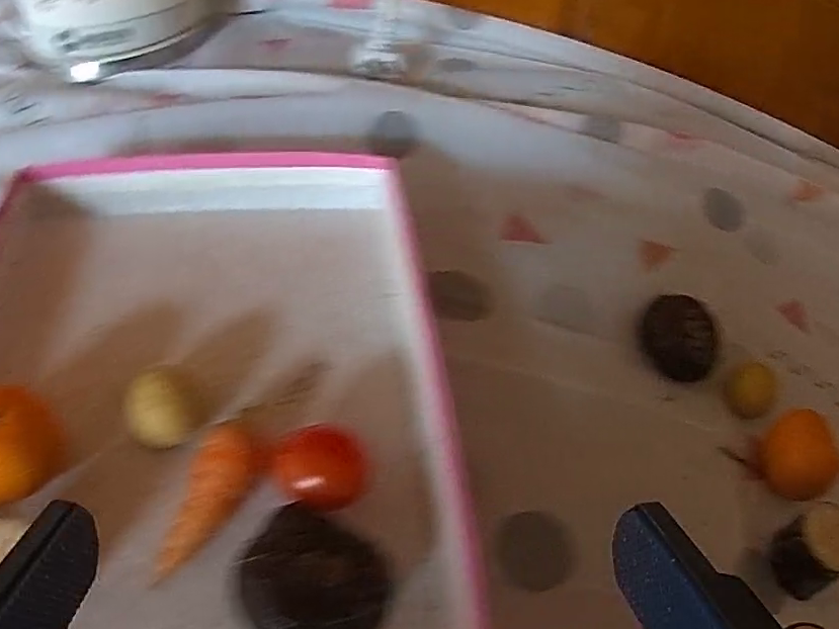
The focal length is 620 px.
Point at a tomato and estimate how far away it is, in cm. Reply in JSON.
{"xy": [322, 468], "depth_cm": 18.8}
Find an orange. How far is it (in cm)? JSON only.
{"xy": [2, 446], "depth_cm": 17.2}
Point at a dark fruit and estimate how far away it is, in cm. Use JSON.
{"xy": [317, 588], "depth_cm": 15.9}
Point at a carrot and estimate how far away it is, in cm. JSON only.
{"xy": [227, 464], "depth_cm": 19.2}
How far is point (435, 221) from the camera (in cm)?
30.8
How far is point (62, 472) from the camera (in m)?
0.201
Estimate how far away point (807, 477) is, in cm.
20.7
